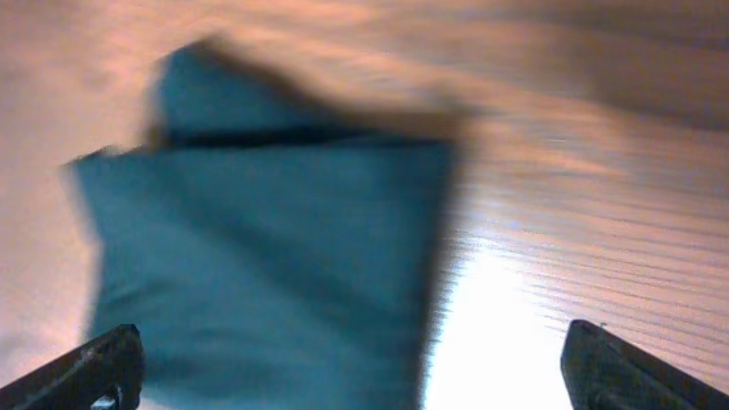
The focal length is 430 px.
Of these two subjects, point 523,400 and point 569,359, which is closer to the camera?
point 569,359

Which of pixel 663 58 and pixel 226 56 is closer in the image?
pixel 663 58

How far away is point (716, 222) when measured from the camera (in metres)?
0.147

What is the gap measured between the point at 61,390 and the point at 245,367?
0.168m

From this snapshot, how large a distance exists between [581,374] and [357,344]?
0.414 ft

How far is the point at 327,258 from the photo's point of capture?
0.667 feet

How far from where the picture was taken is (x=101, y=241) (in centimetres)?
26.0

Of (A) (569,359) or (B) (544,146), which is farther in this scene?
(B) (544,146)

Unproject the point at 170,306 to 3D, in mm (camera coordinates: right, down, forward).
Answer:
(-112, 59, 244)

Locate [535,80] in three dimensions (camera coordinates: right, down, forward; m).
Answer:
(0.064, -0.047, 0.162)

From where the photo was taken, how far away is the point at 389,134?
0.610ft

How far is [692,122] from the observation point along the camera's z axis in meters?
0.146

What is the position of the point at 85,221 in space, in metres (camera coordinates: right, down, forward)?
(-0.180, 0.011, 0.268)

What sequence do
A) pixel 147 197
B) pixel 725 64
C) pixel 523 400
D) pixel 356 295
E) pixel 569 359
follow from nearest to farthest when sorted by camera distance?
pixel 569 359 < pixel 725 64 < pixel 523 400 < pixel 356 295 < pixel 147 197

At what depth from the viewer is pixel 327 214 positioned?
0.659 feet

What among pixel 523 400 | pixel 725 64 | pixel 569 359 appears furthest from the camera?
pixel 523 400

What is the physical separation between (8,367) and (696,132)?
0.449 metres

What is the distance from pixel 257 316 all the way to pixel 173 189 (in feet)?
0.272

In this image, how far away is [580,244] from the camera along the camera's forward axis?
163mm

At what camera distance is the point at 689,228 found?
0.149m

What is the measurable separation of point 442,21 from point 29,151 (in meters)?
0.287

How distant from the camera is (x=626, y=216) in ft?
0.512

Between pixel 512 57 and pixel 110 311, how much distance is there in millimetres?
268
